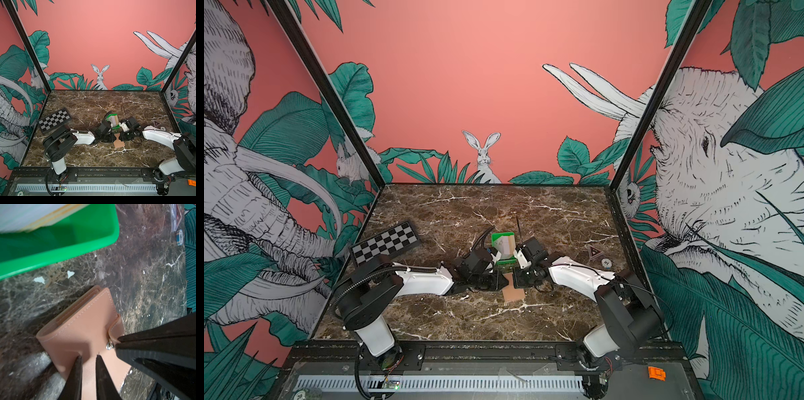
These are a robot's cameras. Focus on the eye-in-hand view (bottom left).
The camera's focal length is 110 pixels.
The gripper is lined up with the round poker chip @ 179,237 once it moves 10 in right and 4 in up.
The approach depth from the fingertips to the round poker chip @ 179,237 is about 11 in.
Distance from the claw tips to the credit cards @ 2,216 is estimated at 4 in.
